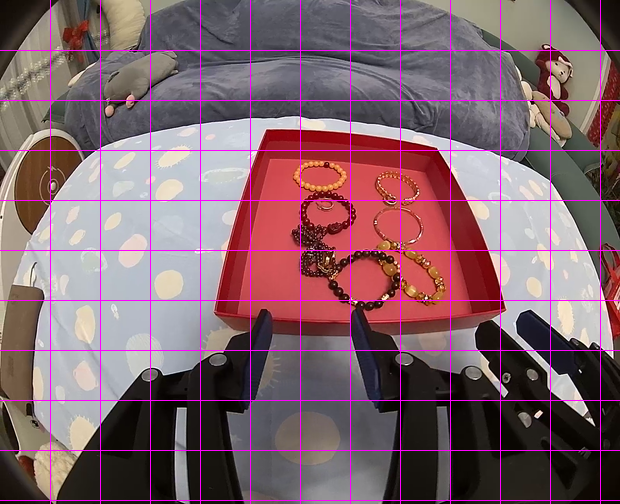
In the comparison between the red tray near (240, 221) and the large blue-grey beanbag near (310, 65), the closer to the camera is the red tray.
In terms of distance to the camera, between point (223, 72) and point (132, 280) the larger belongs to point (223, 72).
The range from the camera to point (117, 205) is 269 millimeters.
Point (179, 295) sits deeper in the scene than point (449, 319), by 48 millimeters.
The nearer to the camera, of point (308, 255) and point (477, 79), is point (308, 255).
